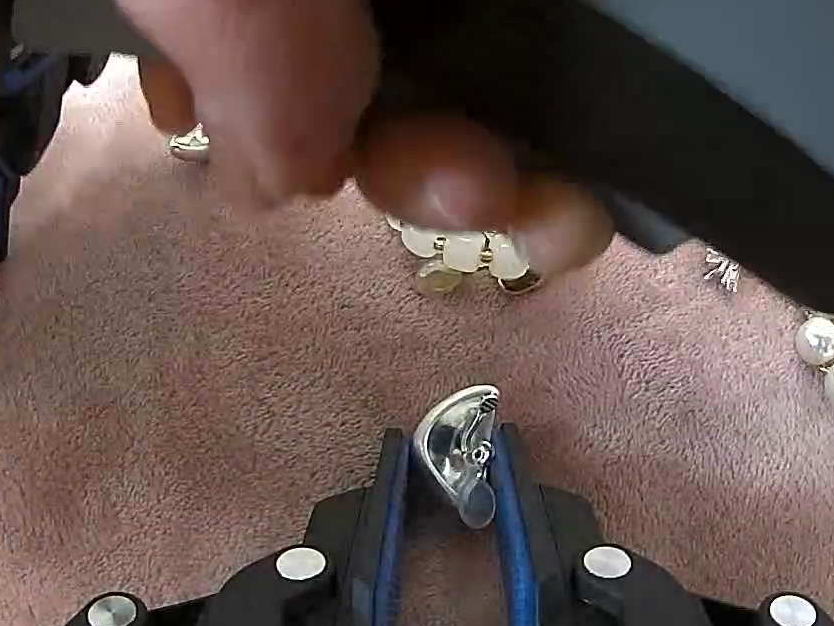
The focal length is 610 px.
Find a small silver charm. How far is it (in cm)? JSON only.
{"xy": [453, 434], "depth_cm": 11.3}
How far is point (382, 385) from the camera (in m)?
0.122
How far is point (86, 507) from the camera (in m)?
0.099
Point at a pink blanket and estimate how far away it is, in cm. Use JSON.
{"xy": [198, 371], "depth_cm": 12.0}
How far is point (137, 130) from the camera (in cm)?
16.4
